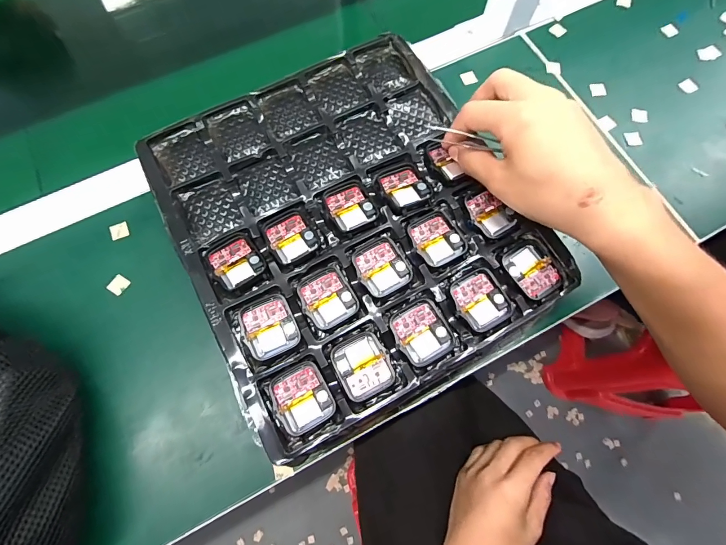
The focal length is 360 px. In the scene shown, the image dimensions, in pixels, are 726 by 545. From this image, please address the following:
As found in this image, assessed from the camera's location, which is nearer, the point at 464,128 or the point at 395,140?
the point at 464,128

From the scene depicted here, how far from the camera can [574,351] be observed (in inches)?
35.59

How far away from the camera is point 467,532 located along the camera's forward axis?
345 mm

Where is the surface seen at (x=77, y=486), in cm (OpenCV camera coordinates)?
(-21.0, 15.8, 26.6)

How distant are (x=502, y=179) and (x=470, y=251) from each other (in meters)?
0.058

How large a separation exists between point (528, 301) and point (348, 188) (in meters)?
0.167

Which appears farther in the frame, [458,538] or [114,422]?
[458,538]

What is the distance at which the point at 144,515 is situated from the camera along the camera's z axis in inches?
11.17

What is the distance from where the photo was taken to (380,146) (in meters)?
0.320

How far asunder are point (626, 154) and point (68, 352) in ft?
1.813

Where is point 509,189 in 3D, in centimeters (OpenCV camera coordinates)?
(10.5, -5.9, 26.0)

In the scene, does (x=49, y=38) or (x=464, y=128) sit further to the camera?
(x=49, y=38)

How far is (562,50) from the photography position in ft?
1.363

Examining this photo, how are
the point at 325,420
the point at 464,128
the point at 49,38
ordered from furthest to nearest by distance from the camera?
the point at 49,38 → the point at 464,128 → the point at 325,420

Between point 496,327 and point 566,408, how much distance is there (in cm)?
89.7

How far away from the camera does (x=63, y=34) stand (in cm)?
86.1

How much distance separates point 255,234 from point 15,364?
0.638 ft

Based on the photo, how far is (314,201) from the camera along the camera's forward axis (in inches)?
11.69

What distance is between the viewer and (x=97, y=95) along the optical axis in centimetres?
103.0

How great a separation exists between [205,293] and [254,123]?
161 millimetres

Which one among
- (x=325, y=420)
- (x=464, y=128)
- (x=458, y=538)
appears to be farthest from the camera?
(x=458, y=538)

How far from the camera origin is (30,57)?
0.860 meters

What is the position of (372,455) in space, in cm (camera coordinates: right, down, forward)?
(1.0, 20.4, 40.2)
